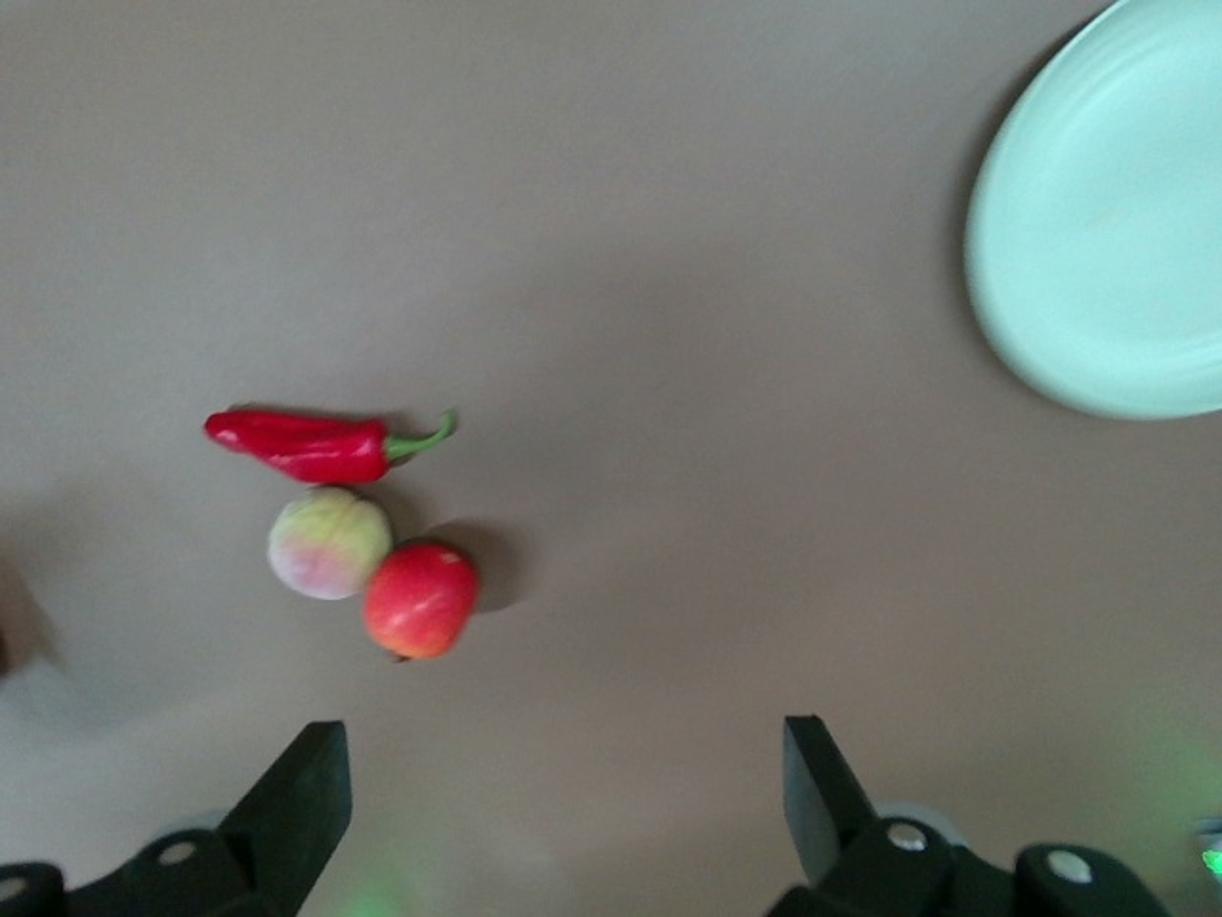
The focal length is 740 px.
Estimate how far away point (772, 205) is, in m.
0.419
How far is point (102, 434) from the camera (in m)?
0.545
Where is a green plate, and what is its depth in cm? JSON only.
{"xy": [1106, 228], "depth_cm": 39.2}
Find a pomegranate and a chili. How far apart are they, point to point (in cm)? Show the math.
Pomegranate: pixel (419, 598), depth ~ 48.8 cm
Chili: pixel (325, 442), depth ~ 48.2 cm
Offset across the image ~ 11.9 cm
Depth offset = 48.8 - 48.2 = 0.6 cm
Distance = sqrt(offset across the image**2 + depth offset**2) = sqrt(11.9**2 + 0.6**2) = 11.9 cm
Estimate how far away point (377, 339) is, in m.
0.486
